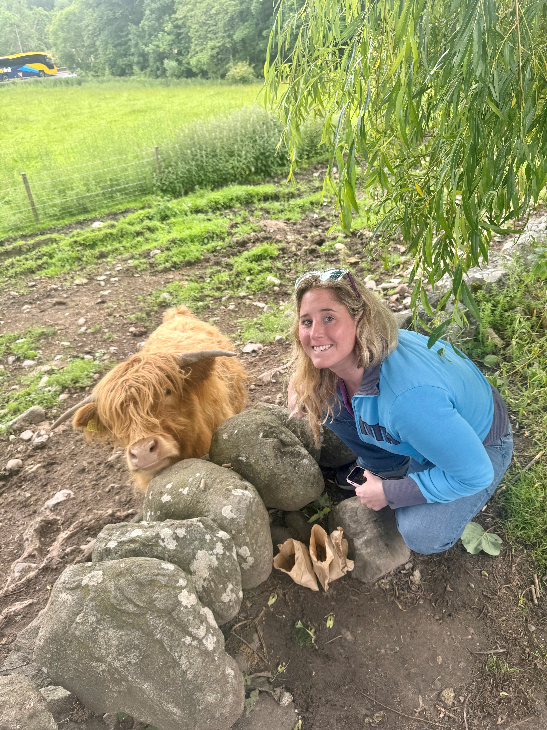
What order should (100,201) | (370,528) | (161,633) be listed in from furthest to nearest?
(100,201), (370,528), (161,633)

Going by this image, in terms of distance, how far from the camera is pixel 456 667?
2.58 m

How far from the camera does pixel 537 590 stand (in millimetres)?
2795

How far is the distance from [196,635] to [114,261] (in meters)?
7.61

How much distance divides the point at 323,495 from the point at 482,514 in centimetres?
115

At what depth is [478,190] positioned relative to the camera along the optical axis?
1.74m

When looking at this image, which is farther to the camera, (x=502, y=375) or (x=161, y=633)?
(x=502, y=375)

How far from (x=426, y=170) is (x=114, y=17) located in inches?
1022

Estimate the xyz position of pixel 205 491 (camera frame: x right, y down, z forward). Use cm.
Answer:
(-42, 78, 273)

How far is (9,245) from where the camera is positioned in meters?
9.12

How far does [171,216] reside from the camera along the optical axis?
32.7ft

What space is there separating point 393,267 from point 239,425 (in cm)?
435

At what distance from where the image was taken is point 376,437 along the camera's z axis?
268 cm

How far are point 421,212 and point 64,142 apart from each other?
17506mm

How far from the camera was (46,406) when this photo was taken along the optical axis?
5.22 meters

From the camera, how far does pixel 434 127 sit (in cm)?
264

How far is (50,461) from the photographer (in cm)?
453

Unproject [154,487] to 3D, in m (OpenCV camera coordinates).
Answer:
(-0.78, 0.80, 2.90)

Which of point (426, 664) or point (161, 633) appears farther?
point (426, 664)

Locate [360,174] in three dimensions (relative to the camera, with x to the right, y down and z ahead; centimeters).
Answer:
(169, -370, 861)

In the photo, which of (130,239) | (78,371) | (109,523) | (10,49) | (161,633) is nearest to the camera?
(161,633)

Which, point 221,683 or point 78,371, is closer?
point 221,683

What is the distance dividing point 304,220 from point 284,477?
7.03m
